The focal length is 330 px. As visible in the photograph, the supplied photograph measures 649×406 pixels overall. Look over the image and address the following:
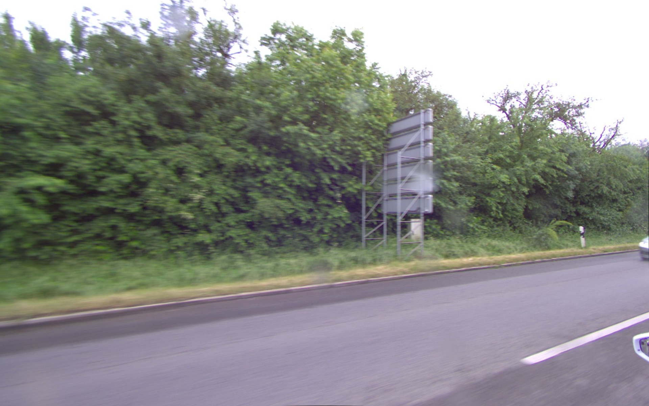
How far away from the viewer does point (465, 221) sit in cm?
1599

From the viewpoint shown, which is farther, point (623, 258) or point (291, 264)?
point (623, 258)

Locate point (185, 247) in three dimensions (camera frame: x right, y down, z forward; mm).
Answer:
(-4080, 1159, 9596)

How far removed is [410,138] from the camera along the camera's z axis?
1102 cm

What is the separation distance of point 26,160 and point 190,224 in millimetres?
3905

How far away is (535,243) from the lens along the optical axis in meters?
15.6

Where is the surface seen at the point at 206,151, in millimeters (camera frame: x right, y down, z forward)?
(-3569, -1537, 9806)

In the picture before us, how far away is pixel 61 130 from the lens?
8400mm

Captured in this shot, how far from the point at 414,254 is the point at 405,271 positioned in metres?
2.54

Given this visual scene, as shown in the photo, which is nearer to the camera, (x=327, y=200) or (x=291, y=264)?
(x=291, y=264)

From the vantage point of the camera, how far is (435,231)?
14840 mm

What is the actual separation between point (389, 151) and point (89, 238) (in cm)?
1053

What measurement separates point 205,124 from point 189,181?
2.14 m

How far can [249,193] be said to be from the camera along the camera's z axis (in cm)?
1032

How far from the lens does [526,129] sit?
64.2ft

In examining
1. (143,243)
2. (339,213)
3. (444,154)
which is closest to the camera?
(143,243)

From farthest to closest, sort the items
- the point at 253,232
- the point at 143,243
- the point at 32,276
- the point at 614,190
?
the point at 614,190 > the point at 253,232 > the point at 143,243 > the point at 32,276

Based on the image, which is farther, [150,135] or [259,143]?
[259,143]

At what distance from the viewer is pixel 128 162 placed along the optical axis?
8.85m

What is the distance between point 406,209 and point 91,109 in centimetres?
975

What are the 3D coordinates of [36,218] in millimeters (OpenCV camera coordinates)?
(-6404, 273, 7333)

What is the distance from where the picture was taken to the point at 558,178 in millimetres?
21590

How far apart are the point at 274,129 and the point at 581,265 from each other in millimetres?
10326
